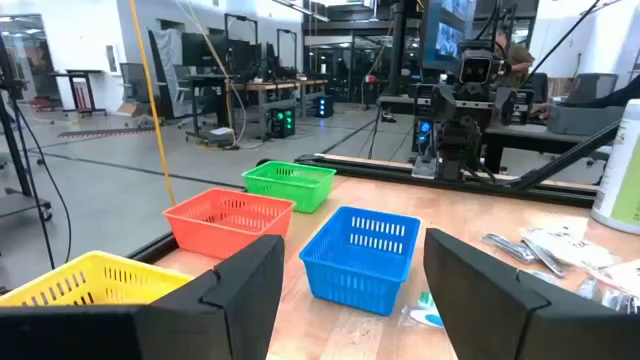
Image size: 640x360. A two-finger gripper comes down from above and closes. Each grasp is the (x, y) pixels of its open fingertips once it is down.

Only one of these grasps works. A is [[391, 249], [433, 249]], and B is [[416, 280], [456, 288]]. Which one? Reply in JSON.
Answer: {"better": "A", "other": "misses"}

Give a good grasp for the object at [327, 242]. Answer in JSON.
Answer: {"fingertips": [[393, 264], [425, 269]]}

